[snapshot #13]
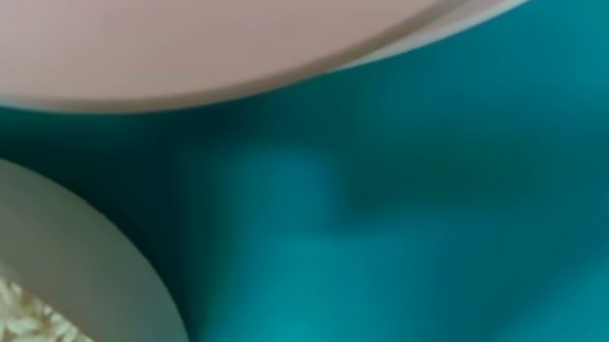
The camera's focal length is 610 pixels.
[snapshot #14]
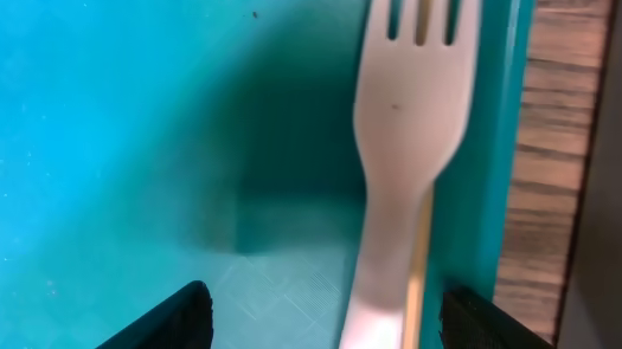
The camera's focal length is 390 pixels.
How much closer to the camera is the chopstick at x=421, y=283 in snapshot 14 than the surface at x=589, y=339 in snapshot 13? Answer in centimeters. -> 3.0cm
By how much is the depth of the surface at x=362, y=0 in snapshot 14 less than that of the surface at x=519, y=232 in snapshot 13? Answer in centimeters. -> 3.1cm
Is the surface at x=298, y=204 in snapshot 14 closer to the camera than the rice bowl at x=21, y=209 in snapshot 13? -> no
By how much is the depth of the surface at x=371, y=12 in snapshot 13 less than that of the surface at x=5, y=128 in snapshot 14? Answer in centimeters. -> 4.4cm
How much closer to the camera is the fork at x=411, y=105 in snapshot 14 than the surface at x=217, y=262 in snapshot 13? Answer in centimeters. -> 3.7cm
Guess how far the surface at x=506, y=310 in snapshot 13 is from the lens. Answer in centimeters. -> 12.8cm
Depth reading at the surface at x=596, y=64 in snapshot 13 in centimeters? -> 11.2cm
